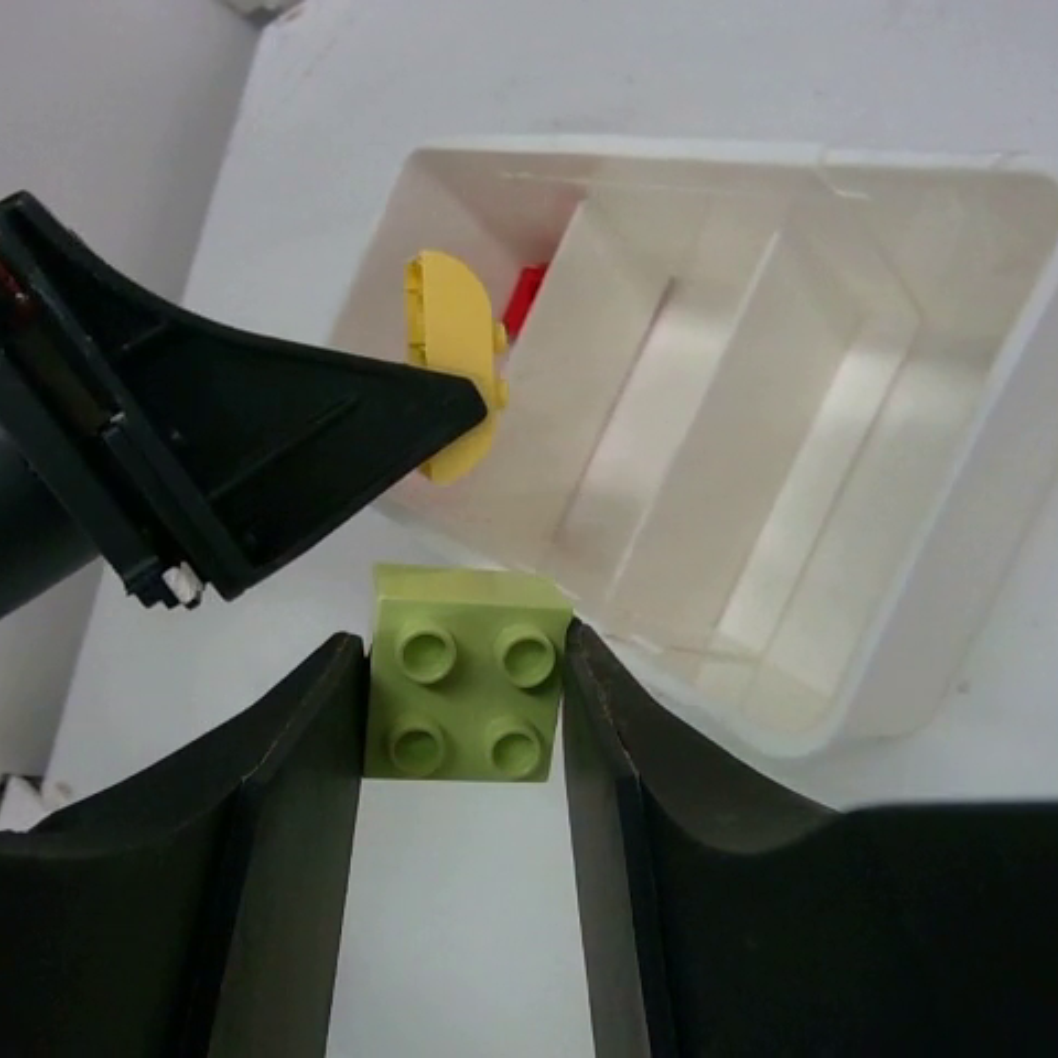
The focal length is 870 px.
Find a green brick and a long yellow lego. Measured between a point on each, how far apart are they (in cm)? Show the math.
Green brick: pixel (470, 640), depth ≈ 13.4 cm
Long yellow lego: pixel (455, 329), depth ≈ 23.5 cm
Offset in the image plane ≈ 7.2 cm
Depth offset = 23.5 - 13.4 = 10.1 cm
Total distance = √(offset in the image plane² + depth offset²) = √(7.2² + 10.1²) = 12.4 cm
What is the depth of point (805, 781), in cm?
27.7
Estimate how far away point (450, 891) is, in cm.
36.9
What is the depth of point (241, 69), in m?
0.83
